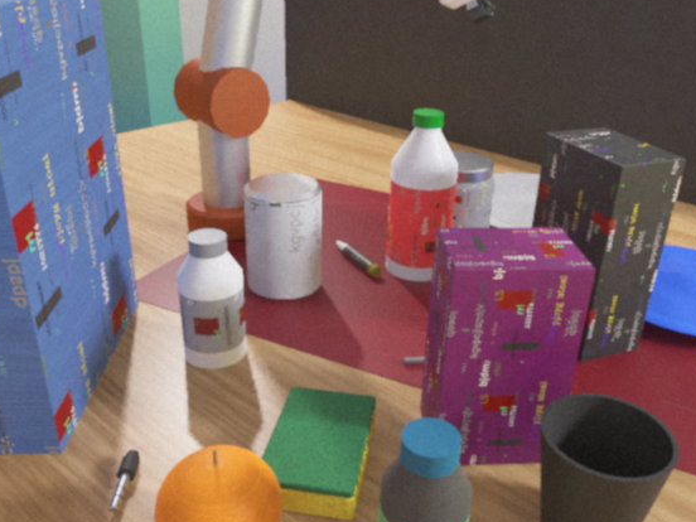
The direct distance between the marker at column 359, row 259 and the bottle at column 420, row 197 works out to 104mm.
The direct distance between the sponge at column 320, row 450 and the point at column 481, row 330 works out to 132mm.
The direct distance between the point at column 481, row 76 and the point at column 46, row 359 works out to 874mm.
